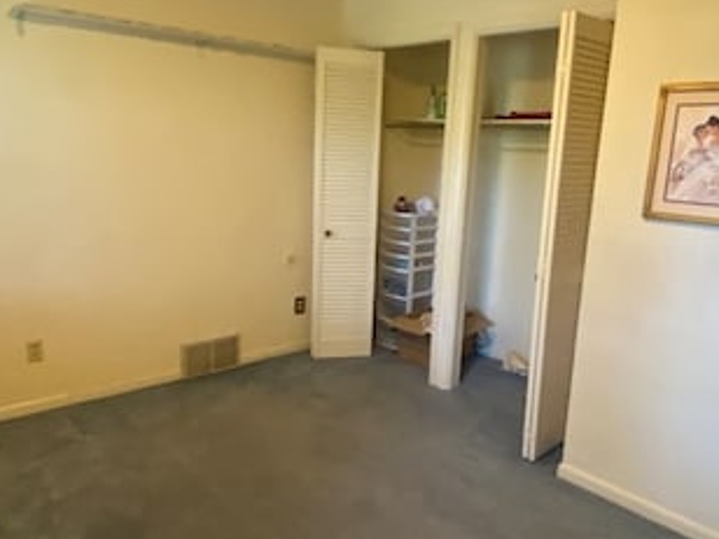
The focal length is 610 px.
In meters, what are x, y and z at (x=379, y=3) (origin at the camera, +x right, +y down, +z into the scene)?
(0.14, -1.68, 3.92)

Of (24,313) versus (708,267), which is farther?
(24,313)

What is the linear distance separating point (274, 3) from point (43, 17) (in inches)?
52.7

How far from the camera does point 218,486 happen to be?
2.59 meters

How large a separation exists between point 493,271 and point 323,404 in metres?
1.56

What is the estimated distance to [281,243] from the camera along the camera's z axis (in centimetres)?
410

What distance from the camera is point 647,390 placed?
8.01 ft

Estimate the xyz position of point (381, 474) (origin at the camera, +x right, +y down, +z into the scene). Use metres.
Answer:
(0.11, 0.92, 2.71)

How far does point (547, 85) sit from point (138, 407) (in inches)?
122

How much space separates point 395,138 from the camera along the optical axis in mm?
4467

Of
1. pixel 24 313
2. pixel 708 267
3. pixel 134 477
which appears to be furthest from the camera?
pixel 24 313

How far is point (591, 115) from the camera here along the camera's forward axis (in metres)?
2.72

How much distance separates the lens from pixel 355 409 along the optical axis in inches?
133

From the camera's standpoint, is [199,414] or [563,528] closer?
[563,528]

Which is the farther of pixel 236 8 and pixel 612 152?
pixel 236 8

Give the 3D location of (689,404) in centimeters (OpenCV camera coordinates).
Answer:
(129, 53, 232)

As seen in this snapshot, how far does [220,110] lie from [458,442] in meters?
2.30

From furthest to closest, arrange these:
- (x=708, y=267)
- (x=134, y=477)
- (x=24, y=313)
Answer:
(x=24, y=313), (x=134, y=477), (x=708, y=267)

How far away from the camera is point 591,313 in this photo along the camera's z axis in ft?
8.49

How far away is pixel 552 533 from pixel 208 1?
127 inches

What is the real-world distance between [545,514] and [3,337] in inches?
105

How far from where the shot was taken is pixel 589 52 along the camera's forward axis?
8.68ft

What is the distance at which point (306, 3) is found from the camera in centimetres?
395
